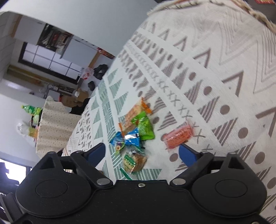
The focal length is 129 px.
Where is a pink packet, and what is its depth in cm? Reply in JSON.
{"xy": [178, 136], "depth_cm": 20.0}
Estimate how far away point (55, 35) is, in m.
1.931
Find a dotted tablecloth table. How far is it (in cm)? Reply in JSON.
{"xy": [55, 124], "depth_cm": 85.0}
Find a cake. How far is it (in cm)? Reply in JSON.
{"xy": [135, 163], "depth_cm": 24.8}
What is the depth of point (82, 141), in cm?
59.3
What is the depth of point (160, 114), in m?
0.267
